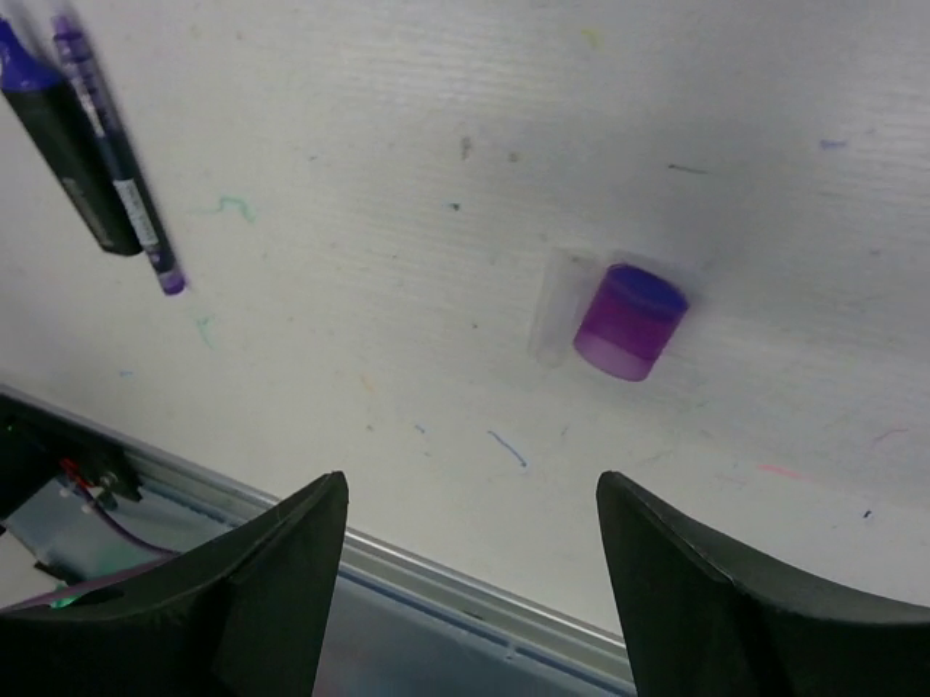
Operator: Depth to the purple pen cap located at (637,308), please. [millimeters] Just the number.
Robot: 167
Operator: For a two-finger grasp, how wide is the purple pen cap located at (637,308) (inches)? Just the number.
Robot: 1.0
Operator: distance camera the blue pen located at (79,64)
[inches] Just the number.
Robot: 7.9
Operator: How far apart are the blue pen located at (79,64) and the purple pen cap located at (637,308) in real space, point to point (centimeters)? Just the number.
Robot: 21.1
